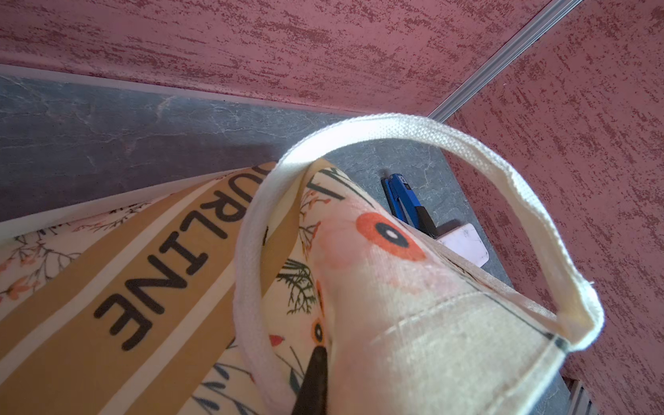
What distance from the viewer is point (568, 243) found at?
2.048 feet

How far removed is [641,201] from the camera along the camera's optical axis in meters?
0.529

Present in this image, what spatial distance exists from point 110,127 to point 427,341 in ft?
1.309

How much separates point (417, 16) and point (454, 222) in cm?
41.8

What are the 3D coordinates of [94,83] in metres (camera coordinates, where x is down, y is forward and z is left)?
(-0.143, 0.332, 0.292)

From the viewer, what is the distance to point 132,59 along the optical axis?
0.352 m

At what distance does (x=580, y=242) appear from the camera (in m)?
0.607

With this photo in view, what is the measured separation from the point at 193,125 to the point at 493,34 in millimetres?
646

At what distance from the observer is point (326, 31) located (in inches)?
16.54

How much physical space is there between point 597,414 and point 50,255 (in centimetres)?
100.8

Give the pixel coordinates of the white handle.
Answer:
(493, 169)

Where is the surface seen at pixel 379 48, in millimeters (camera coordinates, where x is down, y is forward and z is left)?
(-276, 494, -88)

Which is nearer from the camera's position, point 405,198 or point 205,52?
point 205,52

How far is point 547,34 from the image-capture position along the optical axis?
61.1 cm

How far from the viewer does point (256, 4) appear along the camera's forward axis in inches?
13.62

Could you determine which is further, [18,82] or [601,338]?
[601,338]

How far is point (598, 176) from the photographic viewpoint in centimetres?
57.3

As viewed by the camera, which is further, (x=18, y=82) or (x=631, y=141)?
(x=631, y=141)
